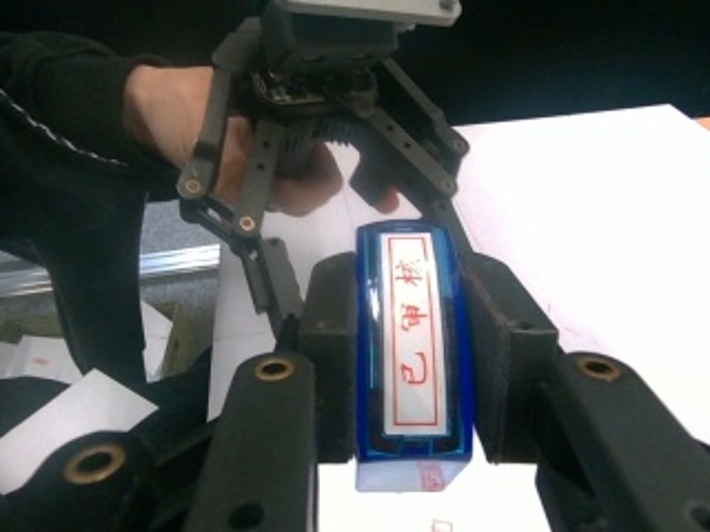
**Question:** How far away does pixel x=522, y=435 sit from the point where this was shot? I need it in cm.
**Answer:** 7.7

**Question:** How much distance separates the camera from pixel x=65, y=506? I need it in cm.
**Answer:** 5.1

**Question:** pixel x=473, y=377 further than 4 cm from cam
(yes/no)
**Answer:** yes

**Question:** How far does pixel x=65, y=506 sit from pixel x=402, y=171? I need it in cm.
**Answer:** 17.1

**Question:** Which is further off, pixel x=564, y=435 or pixel x=422, y=258?
**Answer:** pixel x=422, y=258

**Question:** What's the depth to pixel x=402, y=171? I need it in cm.
**Answer:** 20.1

**Question:** Find the distance between pixel x=384, y=189 and the camera. I need it in cm.
**Answer:** 22.0

**Question:** Quick check: how far is pixel x=564, y=435 from pixel x=384, y=189? I need it in cm.
**Answer:** 16.5

